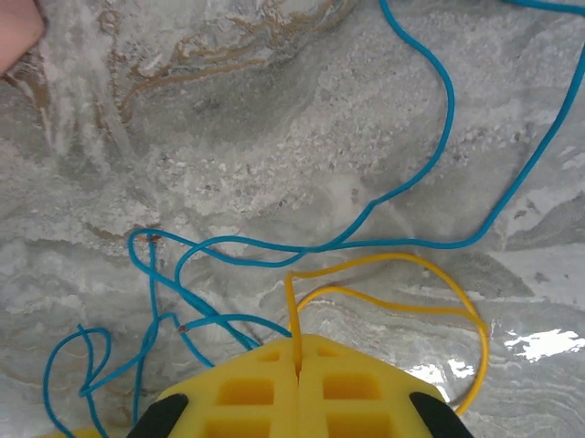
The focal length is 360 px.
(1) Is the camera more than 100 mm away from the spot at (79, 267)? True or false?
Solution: true
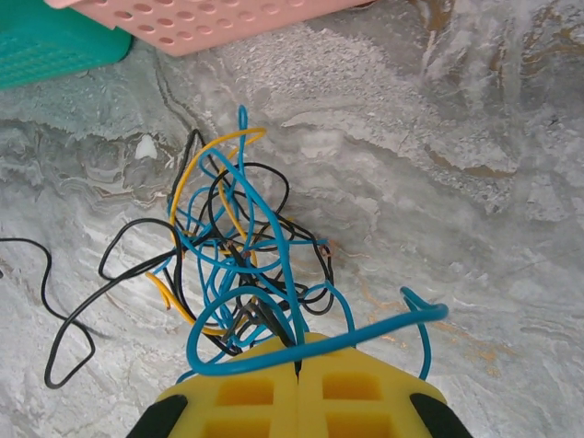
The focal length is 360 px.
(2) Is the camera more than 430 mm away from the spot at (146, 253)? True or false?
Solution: false
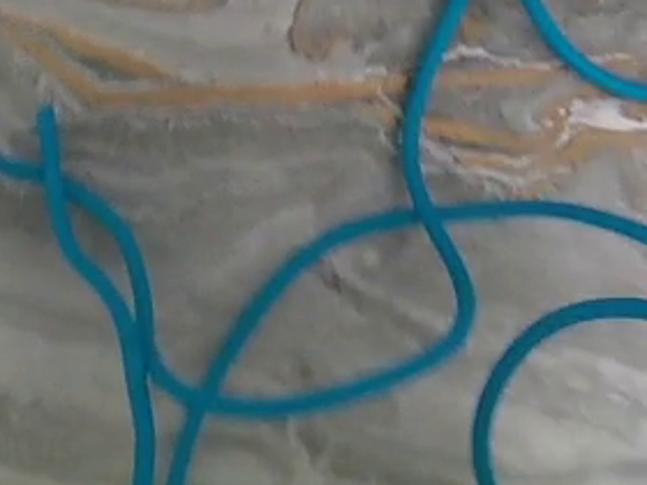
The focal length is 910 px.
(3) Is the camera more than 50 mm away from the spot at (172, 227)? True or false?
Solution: true
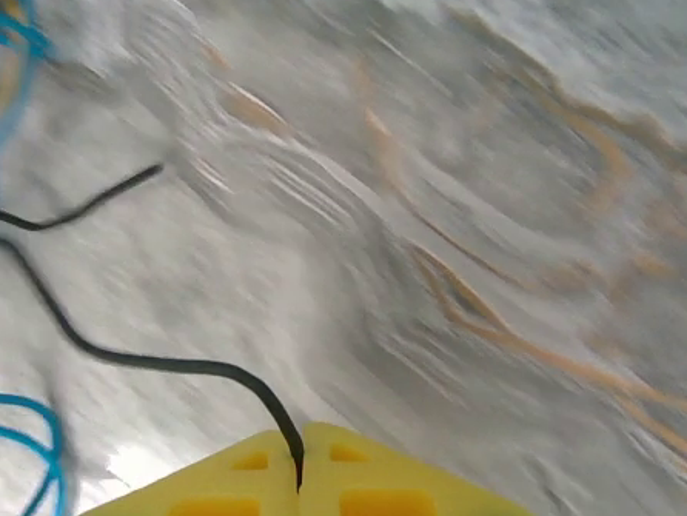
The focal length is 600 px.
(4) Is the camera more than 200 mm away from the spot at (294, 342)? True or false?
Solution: false
